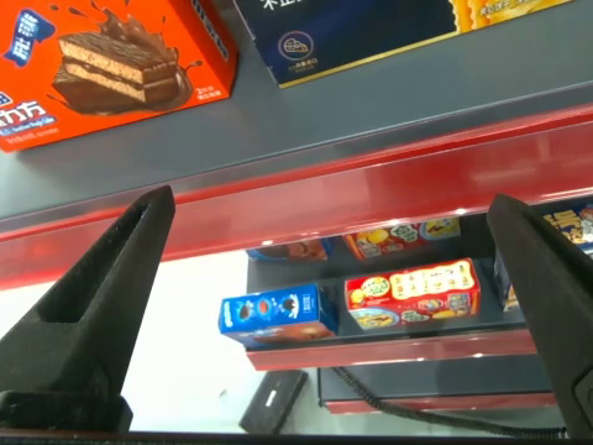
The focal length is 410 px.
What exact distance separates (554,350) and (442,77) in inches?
5.49

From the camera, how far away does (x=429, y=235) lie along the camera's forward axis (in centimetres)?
53.7

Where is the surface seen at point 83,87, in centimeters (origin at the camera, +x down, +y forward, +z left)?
(-7.3, 21.6, 11.4)

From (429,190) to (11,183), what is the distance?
247mm

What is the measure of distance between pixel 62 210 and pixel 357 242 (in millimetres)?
392

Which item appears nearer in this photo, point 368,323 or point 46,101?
point 46,101

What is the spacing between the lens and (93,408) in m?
0.073

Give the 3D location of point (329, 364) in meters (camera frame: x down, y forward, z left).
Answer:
(0.197, 0.559, -0.045)

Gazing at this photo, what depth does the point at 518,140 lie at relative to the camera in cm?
17.1

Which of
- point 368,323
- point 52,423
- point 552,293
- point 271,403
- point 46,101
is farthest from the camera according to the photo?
point 271,403

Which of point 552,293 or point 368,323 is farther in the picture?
point 368,323

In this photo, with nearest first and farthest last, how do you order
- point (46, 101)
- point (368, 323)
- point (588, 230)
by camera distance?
point (46, 101) → point (588, 230) → point (368, 323)

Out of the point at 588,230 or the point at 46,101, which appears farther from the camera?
the point at 588,230

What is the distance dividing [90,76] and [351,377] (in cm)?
77.7

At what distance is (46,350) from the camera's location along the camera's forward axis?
0.073 m

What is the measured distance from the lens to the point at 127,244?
0.098 m

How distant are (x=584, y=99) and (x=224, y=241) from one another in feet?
0.591

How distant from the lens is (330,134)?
19.4 centimetres

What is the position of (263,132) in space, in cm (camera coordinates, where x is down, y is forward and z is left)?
(-4.6, 20.8, 1.7)

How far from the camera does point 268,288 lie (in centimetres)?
60.8

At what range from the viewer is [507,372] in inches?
29.62

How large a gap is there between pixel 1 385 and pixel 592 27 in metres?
0.243

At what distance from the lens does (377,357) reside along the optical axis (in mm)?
536
